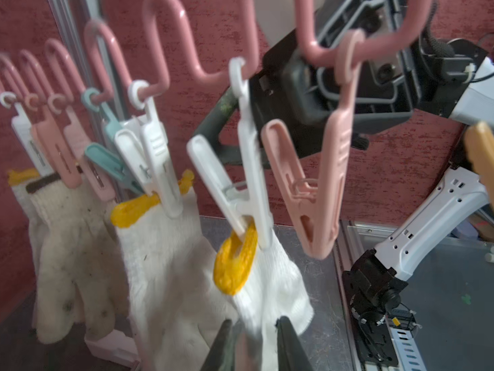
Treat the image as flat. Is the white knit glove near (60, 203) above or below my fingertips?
In the image, the white knit glove near (60, 203) is above the fingertips.
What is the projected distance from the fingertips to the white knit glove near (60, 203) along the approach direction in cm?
Along the tool axis, the white knit glove near (60, 203) sits beyond the tool tip by 12 centimetres.
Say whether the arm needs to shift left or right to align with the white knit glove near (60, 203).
To line up with the white knit glove near (60, 203), the gripper must shift left.
